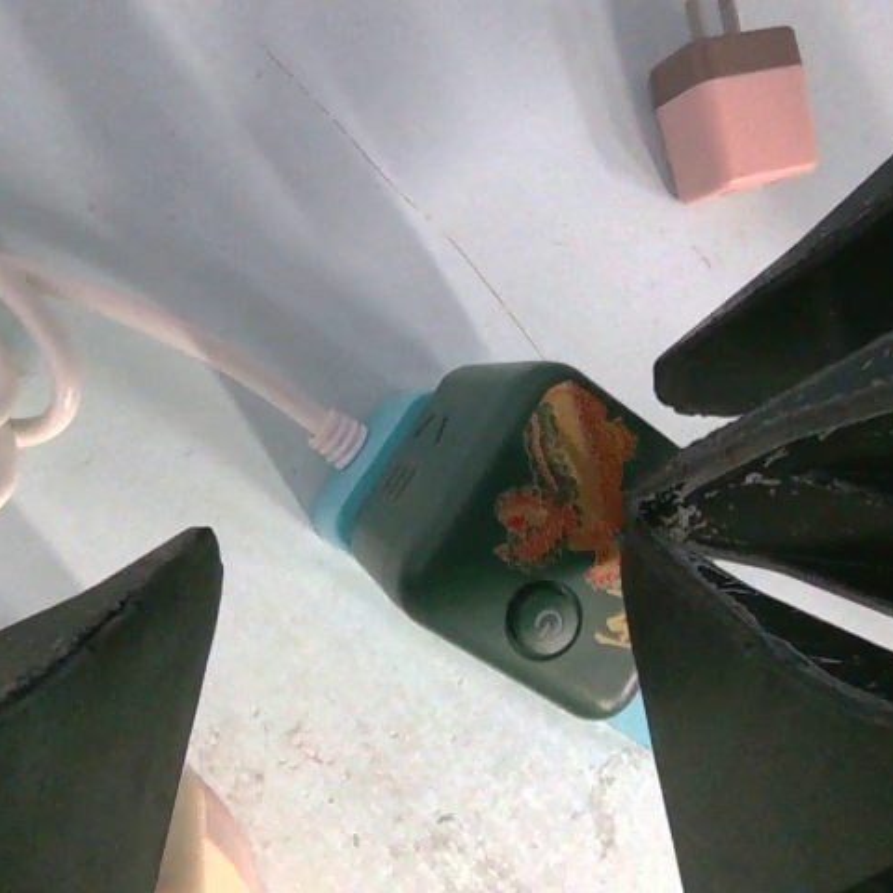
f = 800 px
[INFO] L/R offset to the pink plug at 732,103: 9.2 cm to the right.
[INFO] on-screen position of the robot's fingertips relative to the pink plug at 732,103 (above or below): Below.
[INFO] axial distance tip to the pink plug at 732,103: 14.7 cm.
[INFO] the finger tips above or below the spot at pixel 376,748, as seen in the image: Above.
